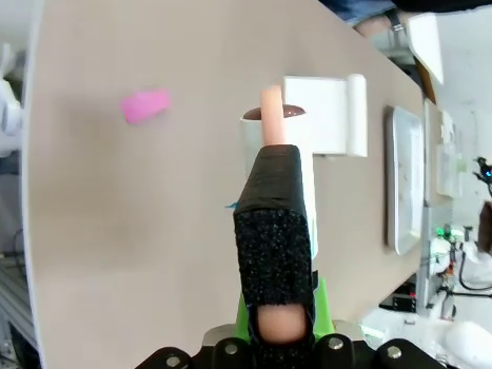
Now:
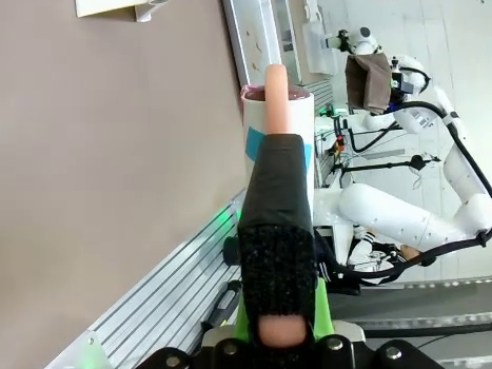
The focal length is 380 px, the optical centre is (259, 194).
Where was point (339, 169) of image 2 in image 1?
[444, 291]
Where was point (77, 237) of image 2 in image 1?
hidden
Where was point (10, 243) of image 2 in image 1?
[198, 338]
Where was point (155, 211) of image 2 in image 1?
hidden
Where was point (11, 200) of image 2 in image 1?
[208, 305]
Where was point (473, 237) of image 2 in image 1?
out of view
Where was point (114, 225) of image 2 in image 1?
hidden
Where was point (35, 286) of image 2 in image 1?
out of view
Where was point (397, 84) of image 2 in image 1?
out of view
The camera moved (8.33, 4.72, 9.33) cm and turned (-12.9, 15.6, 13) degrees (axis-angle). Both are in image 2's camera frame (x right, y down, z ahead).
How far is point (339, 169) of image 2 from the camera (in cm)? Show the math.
In image 1: (444, 291)
Lens distortion: too large to triangulate
Estimated depth ≈ 263.2 cm
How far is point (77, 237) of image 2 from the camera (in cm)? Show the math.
In image 1: hidden, so can't triangulate
Estimated depth ≈ 37.8 cm
